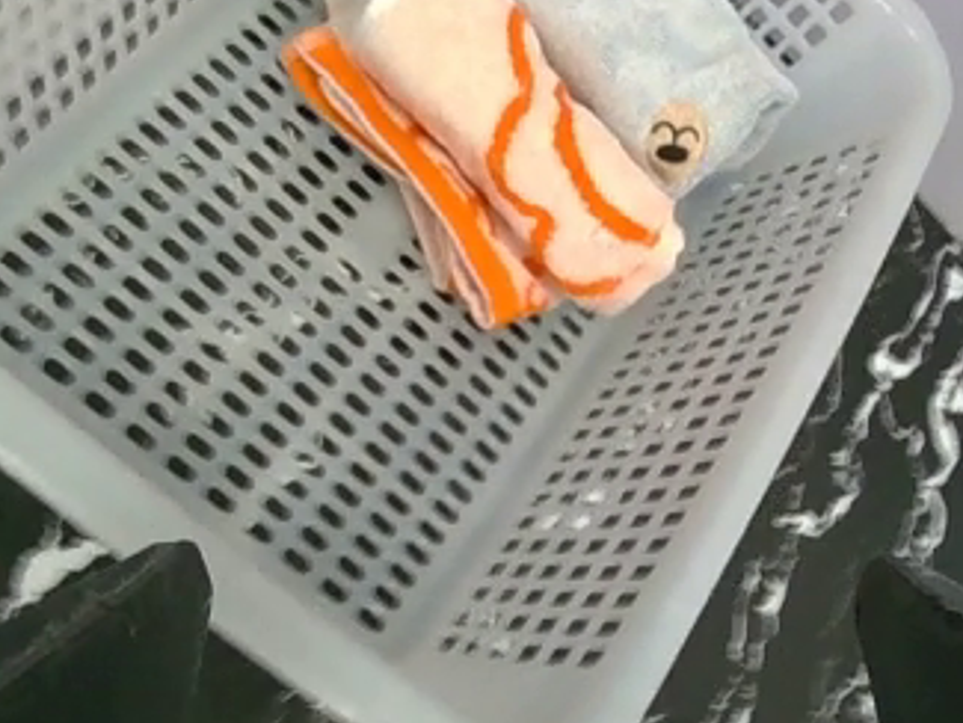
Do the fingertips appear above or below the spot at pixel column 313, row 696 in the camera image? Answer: Above.
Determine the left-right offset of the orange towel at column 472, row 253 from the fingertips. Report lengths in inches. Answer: 1.0 in left.
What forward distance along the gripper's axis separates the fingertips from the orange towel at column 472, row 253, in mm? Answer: 225 mm.
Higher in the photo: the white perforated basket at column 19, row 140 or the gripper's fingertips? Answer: The white perforated basket at column 19, row 140.
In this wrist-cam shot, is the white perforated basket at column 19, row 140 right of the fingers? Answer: No.
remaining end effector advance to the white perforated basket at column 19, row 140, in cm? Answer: 21.7 cm.
